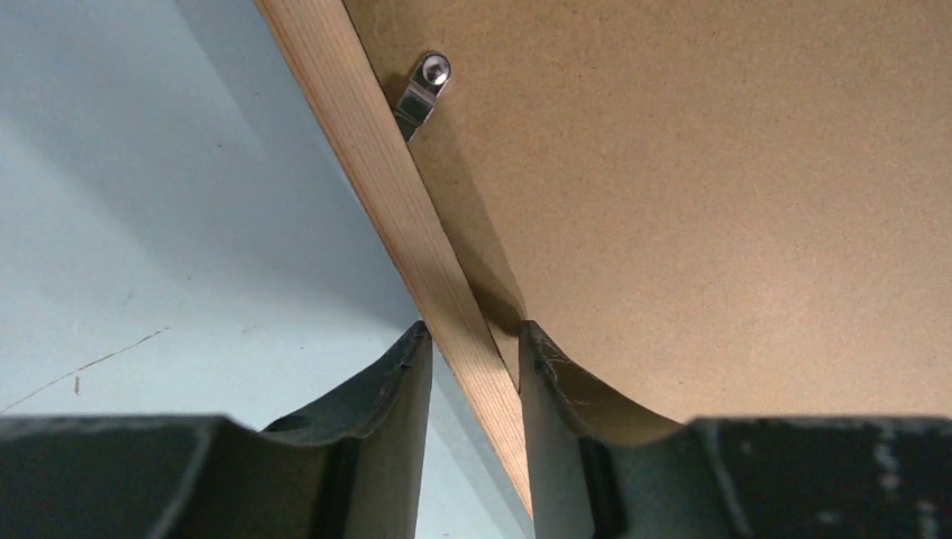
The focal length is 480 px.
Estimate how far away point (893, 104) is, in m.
0.140
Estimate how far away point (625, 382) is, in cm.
17.4
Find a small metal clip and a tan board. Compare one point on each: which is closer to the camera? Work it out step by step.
Small metal clip: pixel (431, 72), depth ≈ 11.5 cm
Tan board: pixel (683, 154), depth ≈ 13.6 cm
Comparison: 11.5 < 13.6
Answer: small metal clip
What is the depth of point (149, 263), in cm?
12.4
